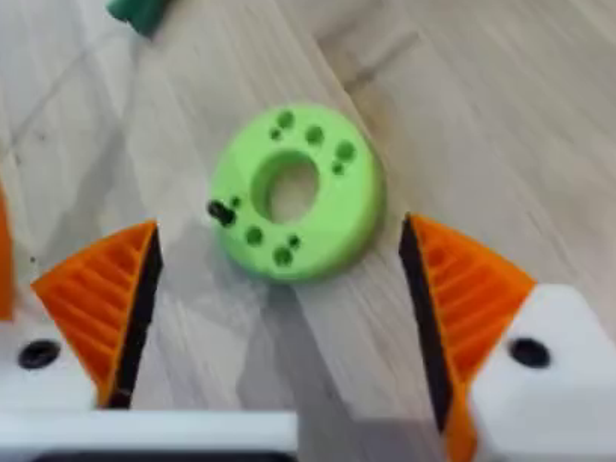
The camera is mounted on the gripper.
What distance is the surface at [426, 64] from the camera at? Round it. Tell me briefly.
Somewhere near 0.28 m.
I'm wondering how far the surface at [425, 166] is from the surface at [358, 83]. Round it. Tell me briefly.
Roughly 0.06 m in a straight line.
Estimate the distance between the camera and the surface at [160, 360]. Round it. Tell me briefly.
0.30 m, roughly.
Length of the straight line joining the surface at [104, 118] and the surface at [177, 175]? Round it. Tell me briefly.
Roughly 0.08 m in a straight line.
What's the camera's distance to the surface at [425, 166]? Round it. Answer in a sentence.
It's about 0.27 m away.
Is the surface at [290, 255] nearer the camera than the surface at [104, 118], or is it the reverse? Answer in a sentence.
The surface at [290, 255] is nearer.
Does the surface at [177, 175] fall at a range of less than 0.17 m from the camera? (yes/no)
No.
Please estimate how far the surface at [426, 64] lies from the surface at [160, 360]. Round it. Tell me briefly.
0.21 m or so.
